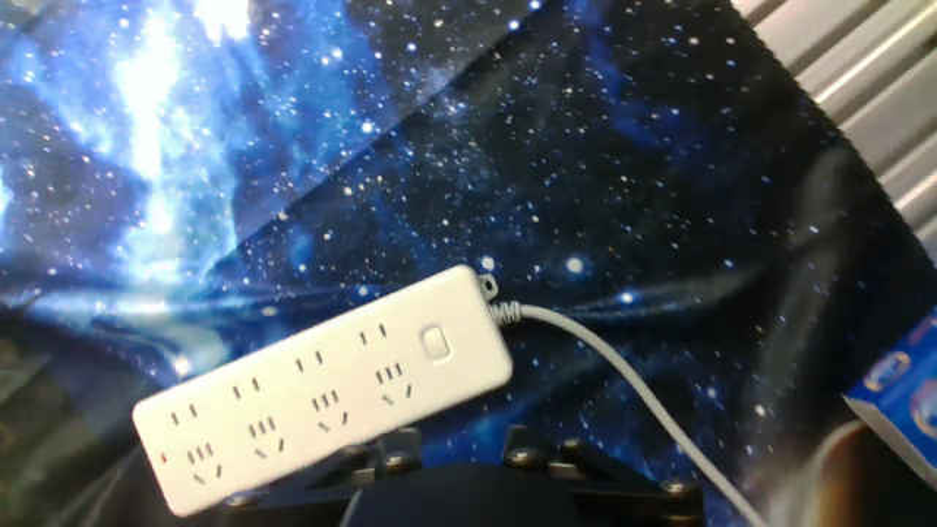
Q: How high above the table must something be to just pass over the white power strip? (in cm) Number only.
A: 2.7
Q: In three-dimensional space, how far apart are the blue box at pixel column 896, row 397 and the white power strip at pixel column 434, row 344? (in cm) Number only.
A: 25.3
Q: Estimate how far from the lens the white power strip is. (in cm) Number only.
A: 38.8
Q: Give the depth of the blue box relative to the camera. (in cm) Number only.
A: 35.5
